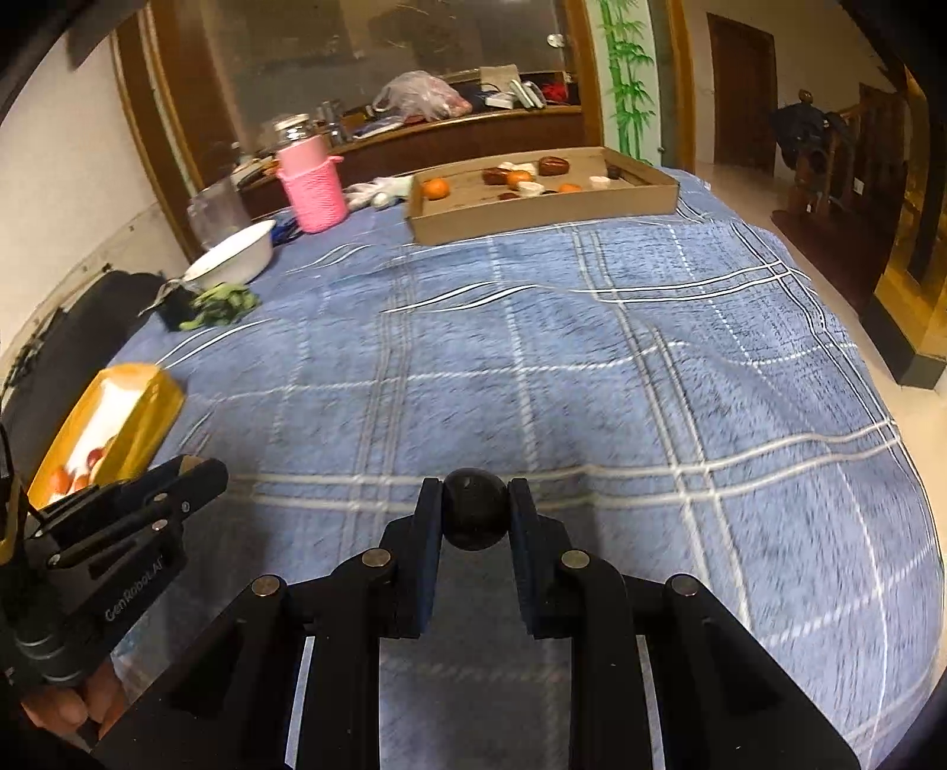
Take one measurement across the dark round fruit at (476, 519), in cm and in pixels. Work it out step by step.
True size ~ 2.7 cm
Edges: (476, 468), (476, 550)
Size in the image = 550 - 468 = 82 px
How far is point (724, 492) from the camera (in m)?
0.130
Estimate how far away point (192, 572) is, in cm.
14.5
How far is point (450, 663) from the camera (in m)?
0.110
